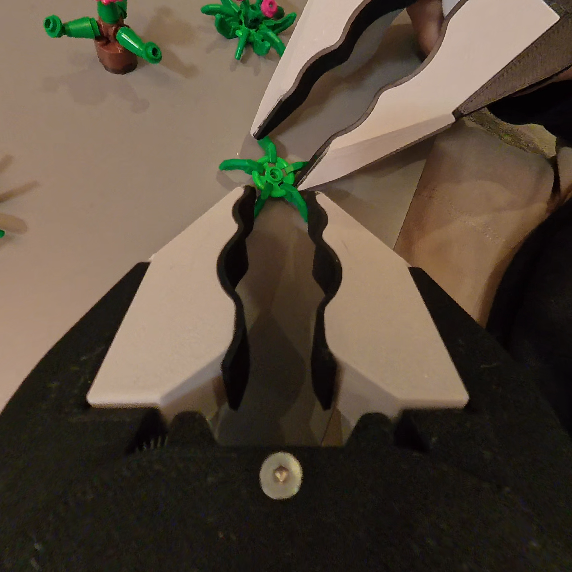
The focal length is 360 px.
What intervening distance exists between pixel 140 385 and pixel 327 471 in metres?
0.036

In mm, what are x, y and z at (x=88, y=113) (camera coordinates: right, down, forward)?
(-81, -71, 138)

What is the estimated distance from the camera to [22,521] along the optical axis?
2.15 inches

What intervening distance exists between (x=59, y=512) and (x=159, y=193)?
0.377 ft

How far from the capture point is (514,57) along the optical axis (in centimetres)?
10.6

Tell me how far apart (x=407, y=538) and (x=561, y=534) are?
0.073 ft

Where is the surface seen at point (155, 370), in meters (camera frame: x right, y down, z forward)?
(-0.025, 0.015, 0.072)

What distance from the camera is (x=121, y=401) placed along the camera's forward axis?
0.067 m

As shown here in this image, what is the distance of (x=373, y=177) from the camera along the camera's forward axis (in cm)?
17.3

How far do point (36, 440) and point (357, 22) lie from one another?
5.94 inches

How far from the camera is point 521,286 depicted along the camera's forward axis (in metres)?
0.189

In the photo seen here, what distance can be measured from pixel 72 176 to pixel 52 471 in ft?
0.370

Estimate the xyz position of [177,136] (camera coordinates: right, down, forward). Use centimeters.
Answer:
(-4.7, -6.6, 14.7)

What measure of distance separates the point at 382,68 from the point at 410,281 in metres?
0.155

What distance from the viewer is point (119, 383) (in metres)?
0.070

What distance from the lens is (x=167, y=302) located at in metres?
0.085

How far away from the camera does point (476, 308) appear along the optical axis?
0.206 metres

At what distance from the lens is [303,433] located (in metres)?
0.146
